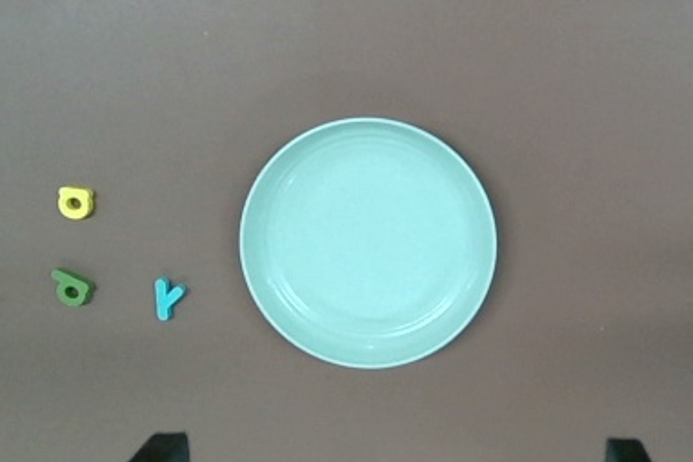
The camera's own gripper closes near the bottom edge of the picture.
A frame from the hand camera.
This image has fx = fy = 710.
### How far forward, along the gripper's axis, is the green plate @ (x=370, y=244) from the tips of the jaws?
That'd be 40.2 centimetres.

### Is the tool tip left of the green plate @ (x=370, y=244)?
no

